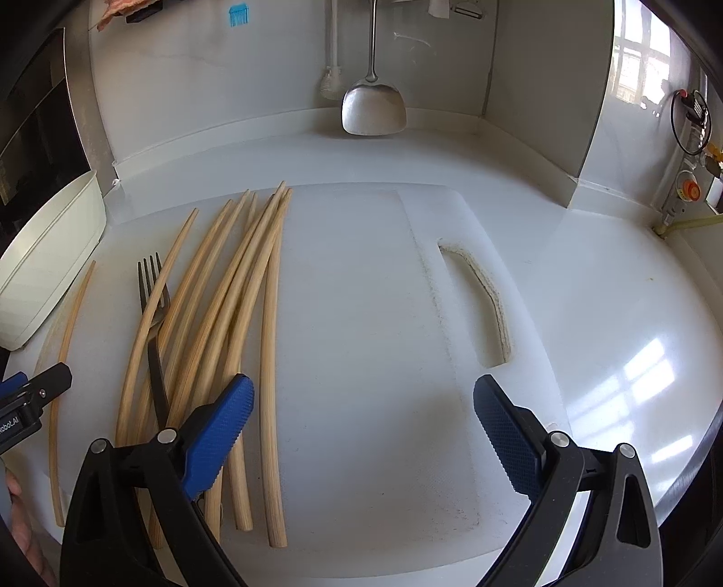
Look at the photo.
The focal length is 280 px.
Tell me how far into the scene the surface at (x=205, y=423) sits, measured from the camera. 7.2 centimeters.
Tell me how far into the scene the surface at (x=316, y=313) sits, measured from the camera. 14.5 centimeters.
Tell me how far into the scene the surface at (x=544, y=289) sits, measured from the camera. 17.6 centimeters.
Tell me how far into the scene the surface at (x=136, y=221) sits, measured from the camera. 21.9 centimeters.
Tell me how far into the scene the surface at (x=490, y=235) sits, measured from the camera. 21.3 centimeters.
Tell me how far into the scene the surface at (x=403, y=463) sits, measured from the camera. 10.0 centimeters.
